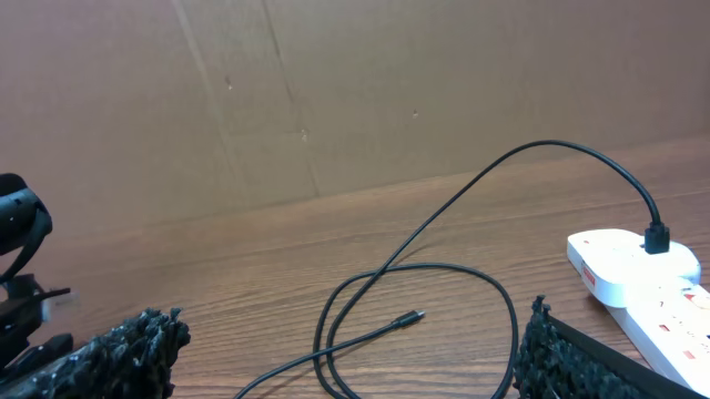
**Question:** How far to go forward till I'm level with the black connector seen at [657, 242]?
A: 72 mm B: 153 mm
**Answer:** B: 153 mm

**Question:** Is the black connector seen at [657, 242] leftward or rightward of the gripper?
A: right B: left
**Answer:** A: right

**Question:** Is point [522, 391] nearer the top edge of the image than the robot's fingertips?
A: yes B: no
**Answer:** B: no

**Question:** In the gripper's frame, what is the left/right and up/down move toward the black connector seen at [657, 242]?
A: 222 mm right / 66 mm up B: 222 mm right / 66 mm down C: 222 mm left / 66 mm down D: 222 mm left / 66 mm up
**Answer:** B: 222 mm right / 66 mm down

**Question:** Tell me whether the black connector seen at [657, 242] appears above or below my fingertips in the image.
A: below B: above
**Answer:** B: above

